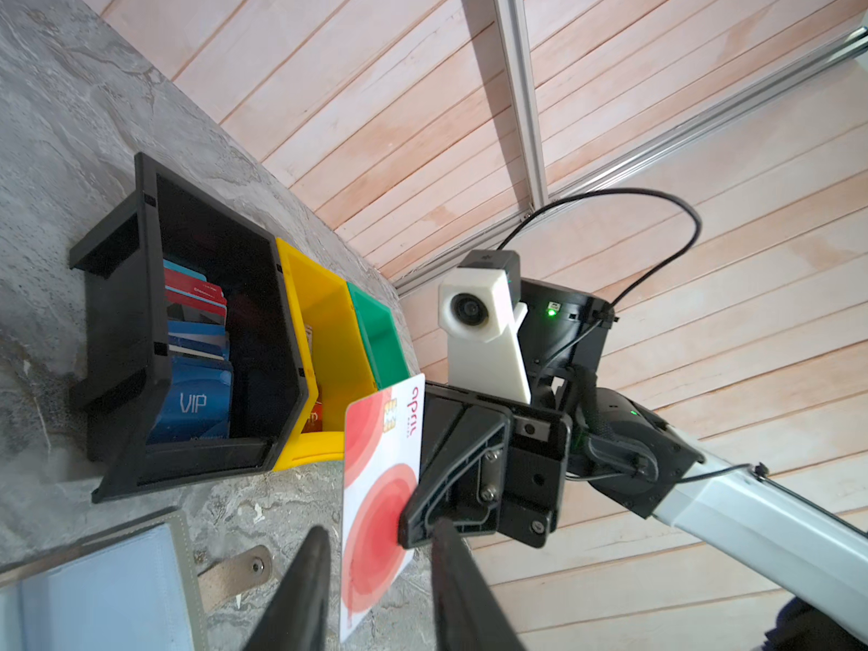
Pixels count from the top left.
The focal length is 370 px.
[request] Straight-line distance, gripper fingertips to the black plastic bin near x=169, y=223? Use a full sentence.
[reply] The distance separating the black plastic bin from the fingertips is 10.3 inches.
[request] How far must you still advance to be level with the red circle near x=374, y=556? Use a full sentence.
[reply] The along-axis distance from the fingertips to the red circle near x=374, y=556 works out to 1.3 inches.
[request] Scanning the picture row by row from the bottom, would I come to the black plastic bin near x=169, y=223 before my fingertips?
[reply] No.
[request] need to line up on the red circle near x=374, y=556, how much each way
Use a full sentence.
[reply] Relative to where the gripper currently aims, the red circle near x=374, y=556 lies 0.0 inches to the left and 2.0 inches down.
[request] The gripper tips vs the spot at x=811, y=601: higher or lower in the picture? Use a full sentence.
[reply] The gripper tips are higher in the picture.
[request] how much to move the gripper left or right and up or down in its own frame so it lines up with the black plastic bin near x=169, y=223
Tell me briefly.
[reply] Move 5.9 inches to the left and 1.4 inches up.
